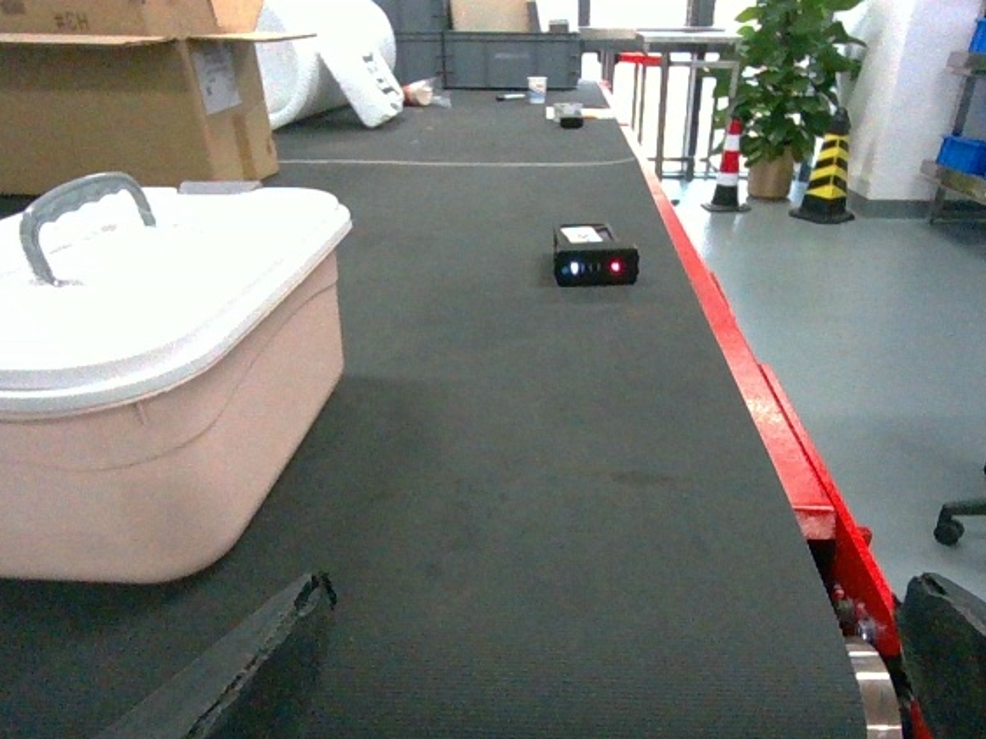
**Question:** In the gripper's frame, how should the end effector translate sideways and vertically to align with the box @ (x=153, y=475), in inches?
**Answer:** To line the gripper up with the box @ (x=153, y=475) in its own frame, it should move 8.1 inches to the left and 4.7 inches down.

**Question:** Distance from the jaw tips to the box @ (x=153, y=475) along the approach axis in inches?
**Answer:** For the fingertips to be even with the box @ (x=153, y=475), the arm must advance 8.2 inches.

